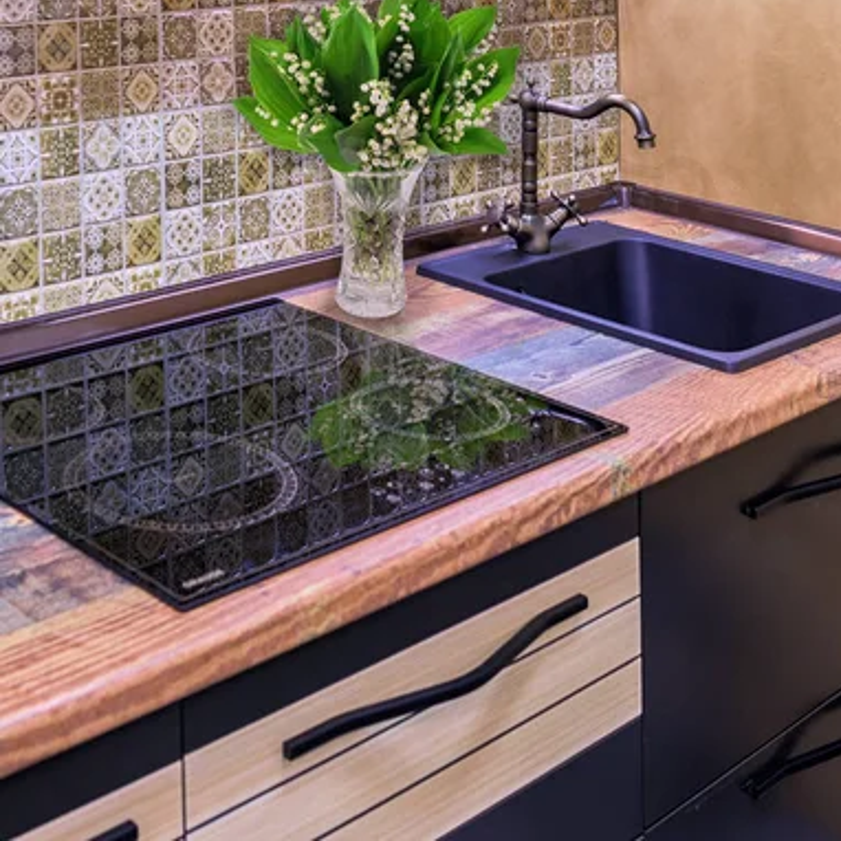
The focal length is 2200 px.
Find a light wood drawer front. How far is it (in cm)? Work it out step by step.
Location: (410, 672)
Edge pixels: (190, 795), (635, 584)
Size in pixels = sqrt((635 - 190)**2 + (795 - 584)**2) = 492 px
Real size ~ 36.2 cm
Distance = focal length * real size / size in pixels = 2200 * 36.2 / 492 = 161.9 cm
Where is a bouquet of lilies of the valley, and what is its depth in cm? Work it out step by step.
Location: (381, 82)
Edge pixels: (238, 100), (514, 71)
Size in pixels = sqrt((514 - 238)**2 + (100 - 71)**2) = 278 px
Real size ~ 25.8 cm
Distance = focal length * real size / size in pixels = 2200 * 25.8 / 278 = 204.2 cm
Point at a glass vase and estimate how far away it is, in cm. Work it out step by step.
Location: (373, 241)
Edge pixels: (368, 315), (377, 172)
Size in pixels = sqrt((377 - 368)**2 + (315 - 172)**2) = 143 px
Real size ~ 13.3 cm
Distance = focal length * real size / size in pixels = 2200 * 13.3 / 143 = 204.6 cm
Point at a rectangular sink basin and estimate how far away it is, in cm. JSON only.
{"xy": [668, 293], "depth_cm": 229.0}
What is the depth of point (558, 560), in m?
1.714
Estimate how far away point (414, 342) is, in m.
1.994
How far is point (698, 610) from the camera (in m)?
1.829
